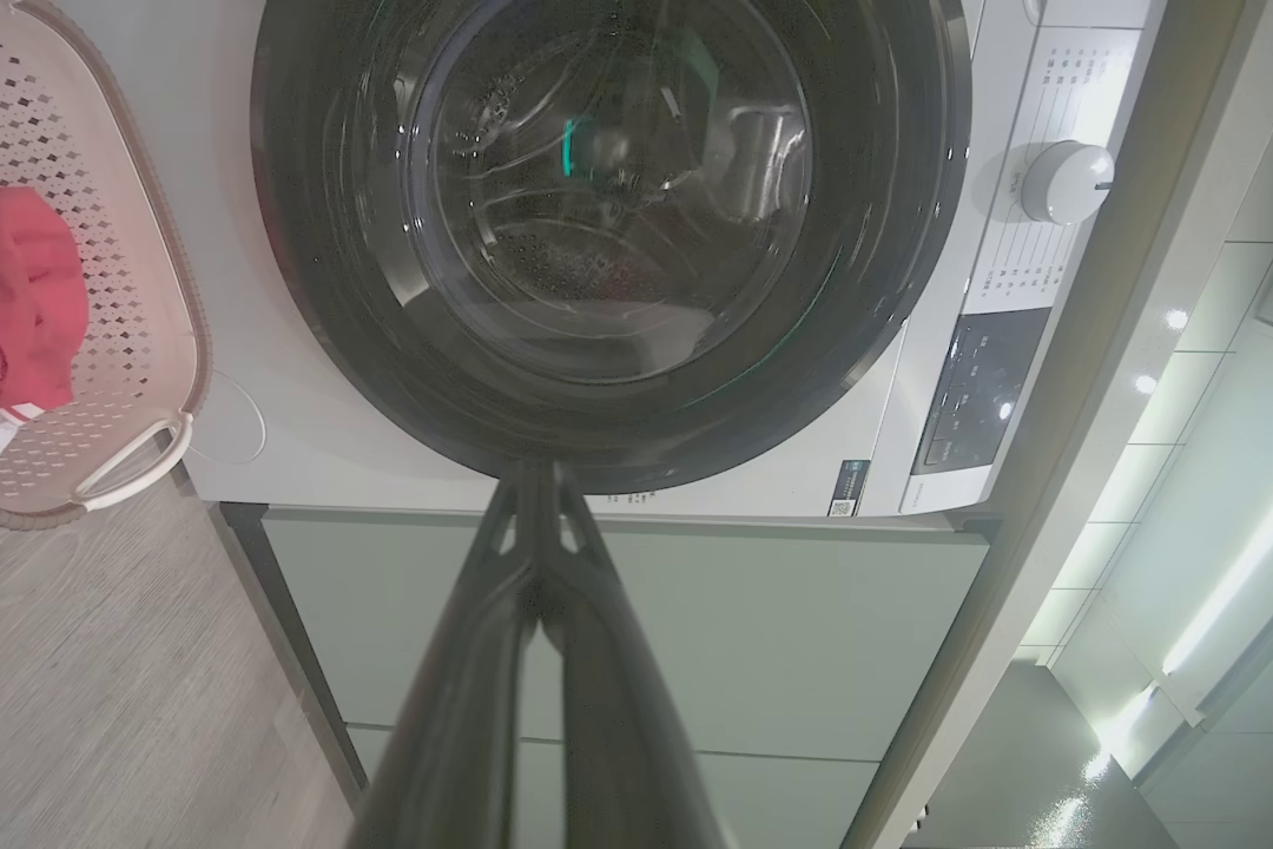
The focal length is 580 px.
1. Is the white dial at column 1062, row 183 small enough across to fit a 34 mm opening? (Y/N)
N
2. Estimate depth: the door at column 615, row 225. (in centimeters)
48.0 cm
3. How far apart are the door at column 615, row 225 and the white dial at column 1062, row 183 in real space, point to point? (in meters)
0.323 m
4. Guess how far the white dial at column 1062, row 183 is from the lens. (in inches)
15.5 in
